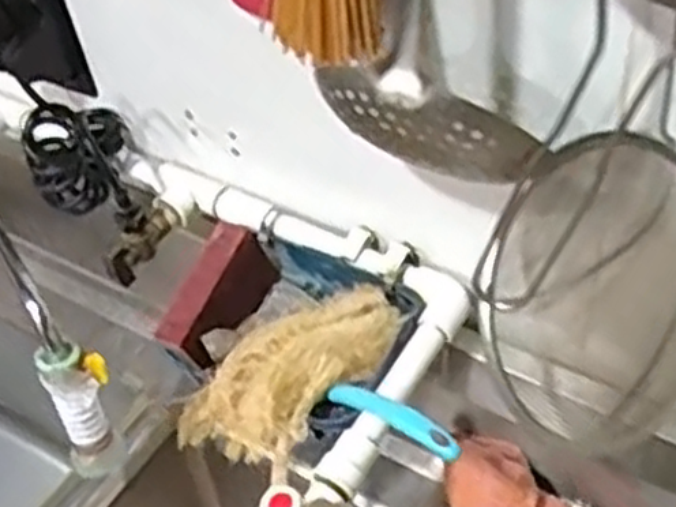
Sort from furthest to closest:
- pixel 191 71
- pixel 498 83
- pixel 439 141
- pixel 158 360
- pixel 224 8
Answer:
pixel 158 360 > pixel 191 71 > pixel 224 8 > pixel 498 83 > pixel 439 141

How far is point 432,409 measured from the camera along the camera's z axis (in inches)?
29.44

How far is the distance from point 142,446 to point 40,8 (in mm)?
376

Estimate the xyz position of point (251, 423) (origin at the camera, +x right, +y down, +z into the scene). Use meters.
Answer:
(-0.058, 0.113, 0.636)

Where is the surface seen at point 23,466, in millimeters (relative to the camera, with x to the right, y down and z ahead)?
(-360, 244, 1097)

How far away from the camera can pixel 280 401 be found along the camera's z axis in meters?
0.636

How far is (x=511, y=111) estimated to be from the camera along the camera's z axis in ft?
1.876

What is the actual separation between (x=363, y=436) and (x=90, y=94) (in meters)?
0.399

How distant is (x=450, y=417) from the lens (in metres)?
0.761

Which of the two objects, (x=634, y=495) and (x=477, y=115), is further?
(x=634, y=495)

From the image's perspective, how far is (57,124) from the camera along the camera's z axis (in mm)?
774

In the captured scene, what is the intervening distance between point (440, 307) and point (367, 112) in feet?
0.679

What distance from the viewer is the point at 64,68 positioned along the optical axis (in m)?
0.799

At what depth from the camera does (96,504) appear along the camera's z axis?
0.791 m

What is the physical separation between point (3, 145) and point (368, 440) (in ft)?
1.611

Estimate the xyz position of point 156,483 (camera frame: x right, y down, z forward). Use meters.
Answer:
(-0.157, 0.198, 0.824)

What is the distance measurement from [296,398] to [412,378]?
80 millimetres

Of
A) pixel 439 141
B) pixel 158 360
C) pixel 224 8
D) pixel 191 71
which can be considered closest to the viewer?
pixel 439 141

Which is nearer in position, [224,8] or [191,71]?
[224,8]

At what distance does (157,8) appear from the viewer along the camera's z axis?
703 mm

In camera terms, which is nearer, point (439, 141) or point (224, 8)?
point (439, 141)

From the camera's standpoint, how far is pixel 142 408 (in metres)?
0.859

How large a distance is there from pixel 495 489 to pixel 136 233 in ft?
1.118
